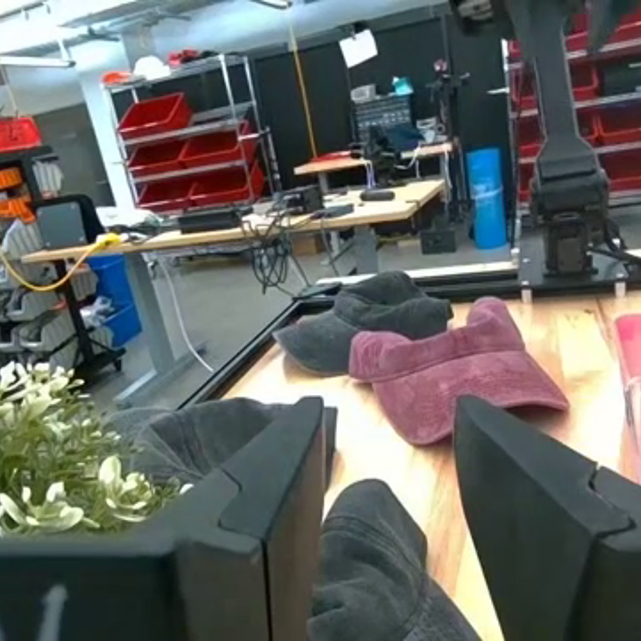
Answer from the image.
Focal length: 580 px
Q1. If you number the objects in this photo along a horizontal line so that the brim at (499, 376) gets a smaller number than the grey hat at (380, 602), do you start counting from the left or right?
A1. right

Q2. If this photo were flipped left-to-right, would the grey hat be to the right or left of the brim?
A2. right

Q3. Pushing a blind up over this picture from the bottom, which disappears first: the brim or the grey hat?
A3. the grey hat

Q4. Scanning the photo from top to bottom, which of the grey hat or the brim would you reach last?
A4. the grey hat

Q5. Considering only the brim and the grey hat, is the grey hat in the background or the foreground?
A5. the foreground

